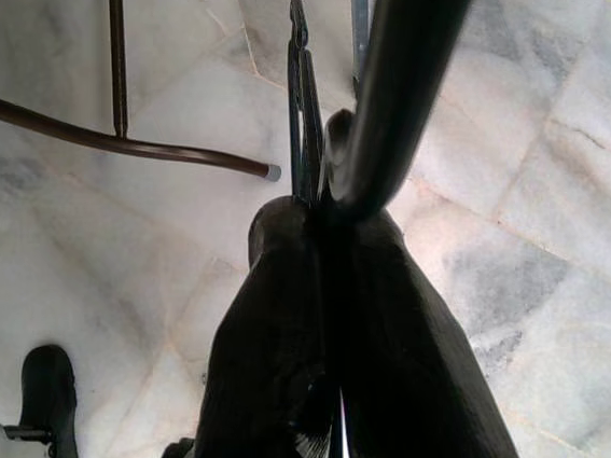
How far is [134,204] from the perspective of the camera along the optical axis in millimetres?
663

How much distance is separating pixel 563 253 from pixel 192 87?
2.090ft

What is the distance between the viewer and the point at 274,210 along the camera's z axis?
89 millimetres

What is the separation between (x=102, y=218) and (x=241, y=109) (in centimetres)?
27.5

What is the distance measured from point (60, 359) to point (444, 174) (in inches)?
25.04

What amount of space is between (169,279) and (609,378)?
66.5cm

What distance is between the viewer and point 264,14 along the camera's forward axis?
71.8cm

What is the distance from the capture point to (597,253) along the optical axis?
0.69m

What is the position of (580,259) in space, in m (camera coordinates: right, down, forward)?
(0.422, 0.046, 0.682)

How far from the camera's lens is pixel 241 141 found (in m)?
0.68

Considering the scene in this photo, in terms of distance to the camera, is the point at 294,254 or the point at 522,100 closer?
the point at 294,254

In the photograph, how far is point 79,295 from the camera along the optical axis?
63.9 cm

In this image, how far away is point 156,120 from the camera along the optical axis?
2.242ft

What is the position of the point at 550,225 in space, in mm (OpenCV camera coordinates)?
(380, -5, 688)

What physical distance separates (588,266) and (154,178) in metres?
0.68

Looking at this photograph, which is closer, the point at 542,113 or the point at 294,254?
the point at 294,254

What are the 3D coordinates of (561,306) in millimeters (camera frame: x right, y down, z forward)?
(387, 117, 670)

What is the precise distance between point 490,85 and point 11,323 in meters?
0.83

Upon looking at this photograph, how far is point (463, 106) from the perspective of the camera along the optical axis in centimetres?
71.0

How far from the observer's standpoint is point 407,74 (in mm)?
62
